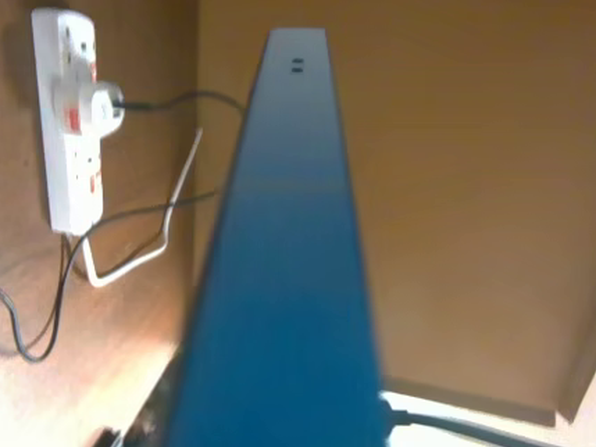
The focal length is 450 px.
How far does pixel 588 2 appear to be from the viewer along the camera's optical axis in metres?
0.666

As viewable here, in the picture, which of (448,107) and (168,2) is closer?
(168,2)

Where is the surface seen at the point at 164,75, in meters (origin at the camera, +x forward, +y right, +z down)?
(0.656, -0.193, -0.214)

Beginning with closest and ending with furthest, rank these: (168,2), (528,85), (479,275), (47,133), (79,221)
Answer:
1. (47,133)
2. (79,221)
3. (168,2)
4. (528,85)
5. (479,275)

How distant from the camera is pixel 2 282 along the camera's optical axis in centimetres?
39.3

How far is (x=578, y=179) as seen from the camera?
29.04 inches

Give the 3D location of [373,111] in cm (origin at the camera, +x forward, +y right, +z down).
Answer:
(76.0, 12.6, -18.8)

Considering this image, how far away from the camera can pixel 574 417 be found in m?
0.860

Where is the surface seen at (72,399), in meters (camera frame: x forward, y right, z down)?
(0.529, -0.265, 0.207)

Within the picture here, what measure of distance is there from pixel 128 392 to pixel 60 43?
0.505 m

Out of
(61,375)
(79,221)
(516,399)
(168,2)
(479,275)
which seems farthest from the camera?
(516,399)

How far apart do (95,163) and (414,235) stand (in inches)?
21.85

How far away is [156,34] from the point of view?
61.5 centimetres

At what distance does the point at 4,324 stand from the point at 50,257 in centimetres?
7.8

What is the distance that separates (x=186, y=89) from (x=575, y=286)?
0.762 metres

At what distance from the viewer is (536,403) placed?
0.900 metres

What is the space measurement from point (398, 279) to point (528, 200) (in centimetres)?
26.7

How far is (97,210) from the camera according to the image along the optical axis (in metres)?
0.483

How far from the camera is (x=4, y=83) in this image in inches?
14.39

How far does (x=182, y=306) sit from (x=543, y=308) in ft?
2.235

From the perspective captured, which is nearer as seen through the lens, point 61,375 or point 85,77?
point 85,77

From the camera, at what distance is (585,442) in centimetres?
277.2

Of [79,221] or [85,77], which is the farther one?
[79,221]
